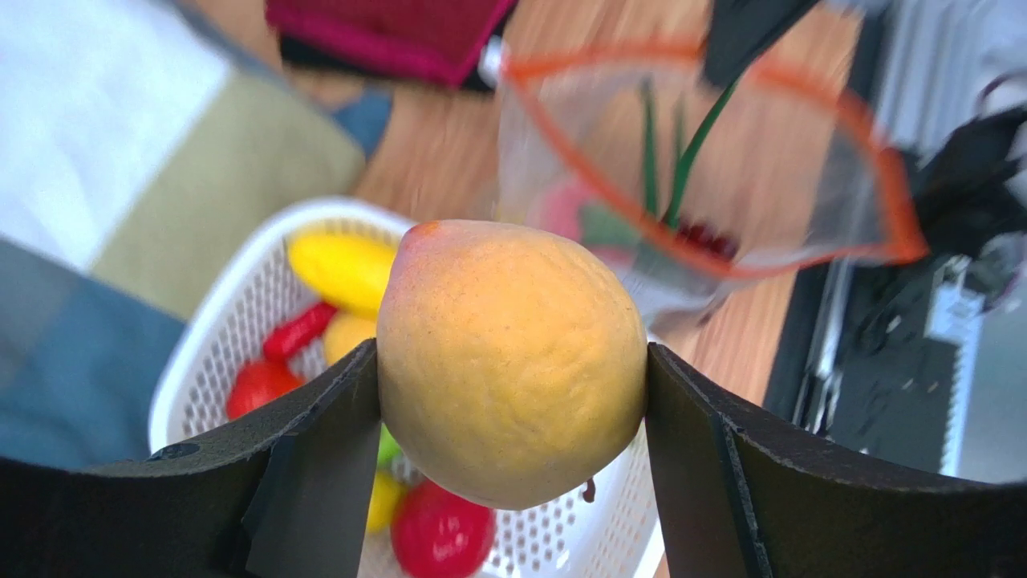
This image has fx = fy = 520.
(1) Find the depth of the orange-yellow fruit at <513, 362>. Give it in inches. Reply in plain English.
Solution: The orange-yellow fruit at <513, 362> lies at roughly 4.7 in from the camera.
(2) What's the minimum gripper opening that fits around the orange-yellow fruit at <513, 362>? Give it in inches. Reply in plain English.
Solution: Width-wise, the orange-yellow fruit at <513, 362> comes in at 2.7 in.
